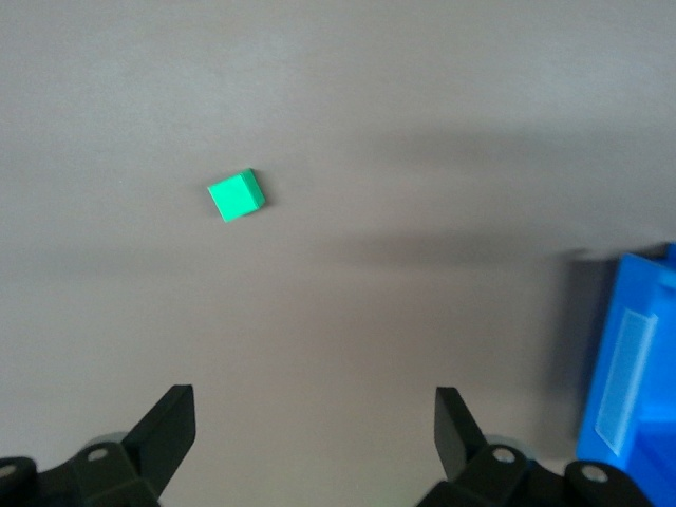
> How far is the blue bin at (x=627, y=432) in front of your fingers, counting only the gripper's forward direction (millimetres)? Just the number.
216
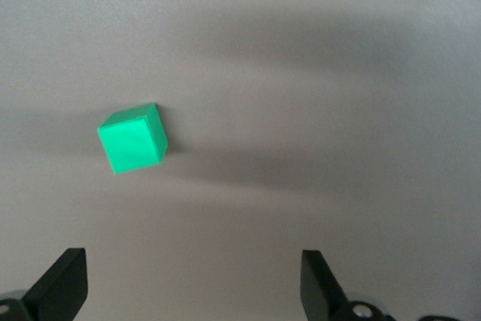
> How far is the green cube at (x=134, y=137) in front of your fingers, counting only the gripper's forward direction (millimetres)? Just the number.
72
